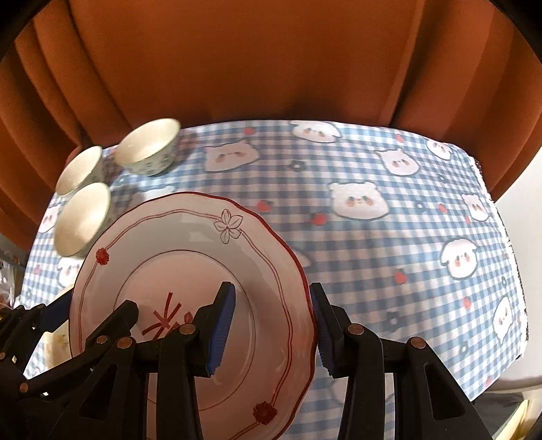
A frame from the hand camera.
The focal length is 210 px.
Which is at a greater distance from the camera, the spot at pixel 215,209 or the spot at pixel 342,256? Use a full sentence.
Of the spot at pixel 215,209 and the spot at pixel 342,256, the one farther from the camera is the spot at pixel 342,256.
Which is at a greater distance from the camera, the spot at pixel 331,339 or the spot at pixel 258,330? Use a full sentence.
Of the spot at pixel 331,339 and the spot at pixel 258,330, the one farther from the camera is the spot at pixel 258,330.
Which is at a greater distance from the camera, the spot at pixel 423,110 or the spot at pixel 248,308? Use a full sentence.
Of the spot at pixel 423,110 and the spot at pixel 248,308, the one farther from the camera is the spot at pixel 423,110.
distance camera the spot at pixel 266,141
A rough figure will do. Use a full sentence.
The range from the camera to the spot at pixel 266,141 is 39 centimeters.
